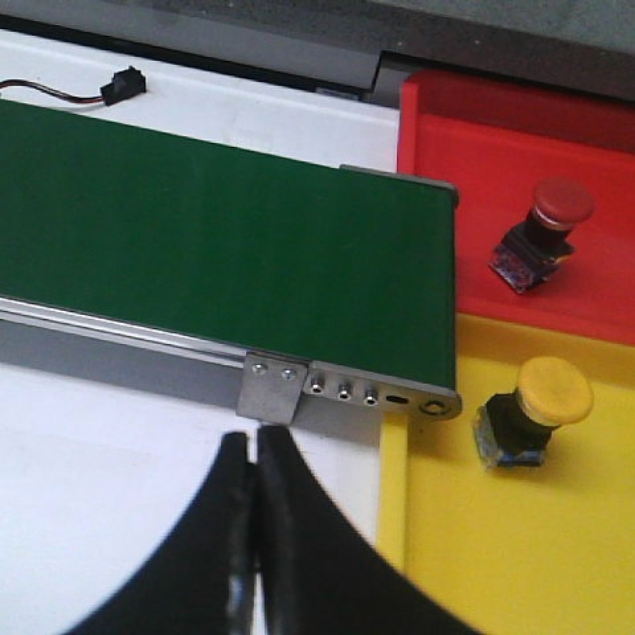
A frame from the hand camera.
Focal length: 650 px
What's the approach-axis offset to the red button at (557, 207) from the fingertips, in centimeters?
Roughly 30.5 centimeters.
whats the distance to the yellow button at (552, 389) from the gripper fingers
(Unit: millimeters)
Approximately 262 millimeters.
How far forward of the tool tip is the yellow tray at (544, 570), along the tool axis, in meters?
0.180 meters ahead.
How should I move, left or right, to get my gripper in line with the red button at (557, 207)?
The red button at (557, 207)? right.
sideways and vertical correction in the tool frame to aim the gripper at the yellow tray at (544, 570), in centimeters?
The in-plane displacement from the gripper axis to the yellow tray at (544, 570) amounts to 15.2 centimeters right and 18.5 centimeters down.
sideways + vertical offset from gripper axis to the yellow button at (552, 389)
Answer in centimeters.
The gripper should go 14.8 centimeters right and 8.7 centimeters down.
